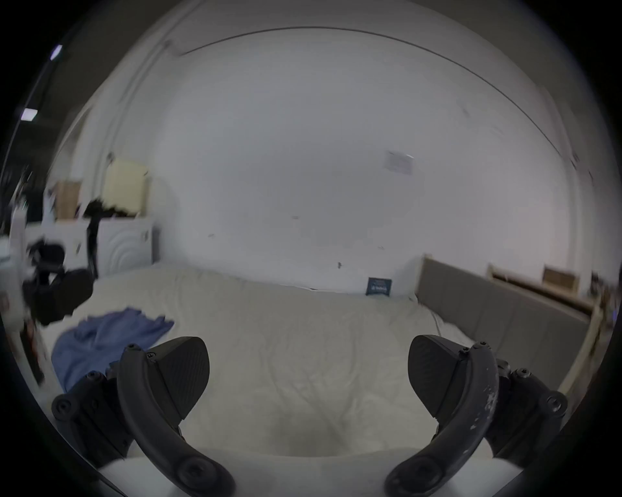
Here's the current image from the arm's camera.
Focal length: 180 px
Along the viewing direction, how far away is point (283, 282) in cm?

126.0 centimeters

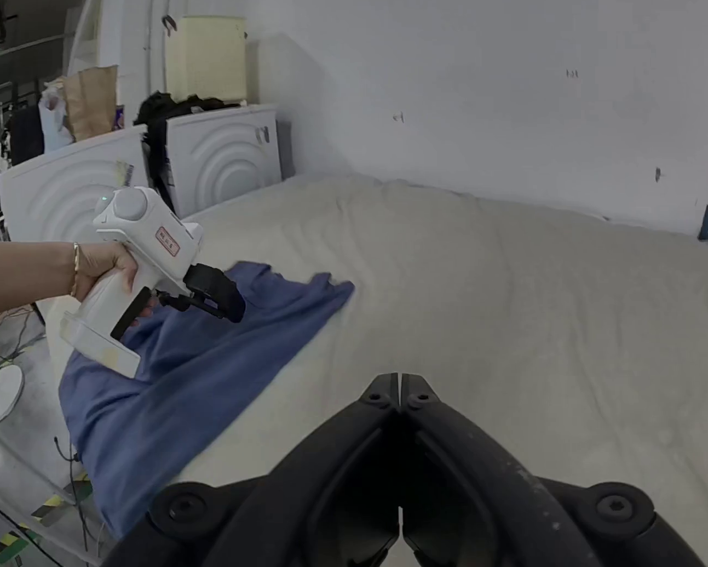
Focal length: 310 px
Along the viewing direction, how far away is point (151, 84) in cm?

138.6 centimeters

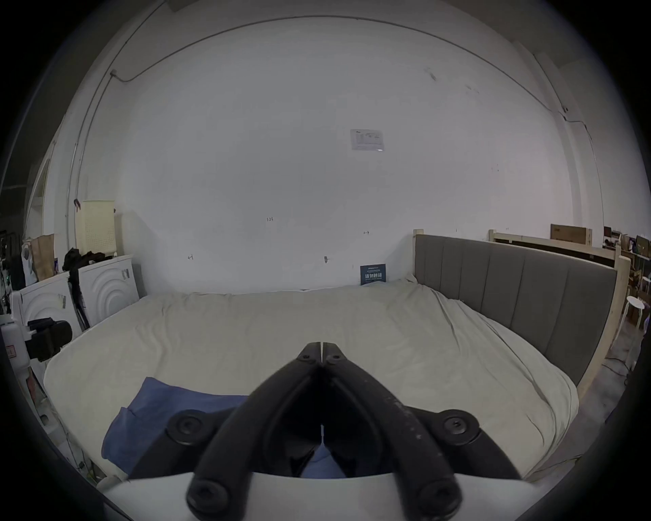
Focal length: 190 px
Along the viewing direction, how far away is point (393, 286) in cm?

107.1 centimeters

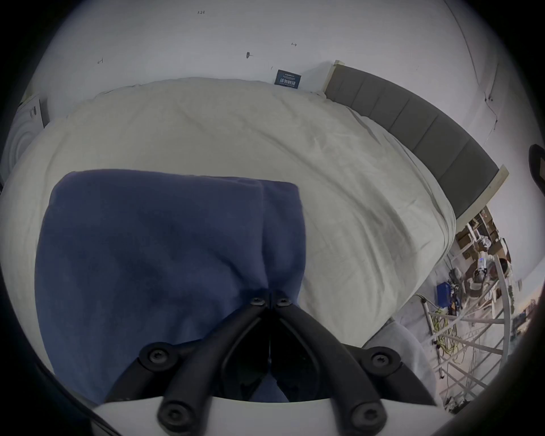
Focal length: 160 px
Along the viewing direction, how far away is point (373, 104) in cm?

58.1 centimeters

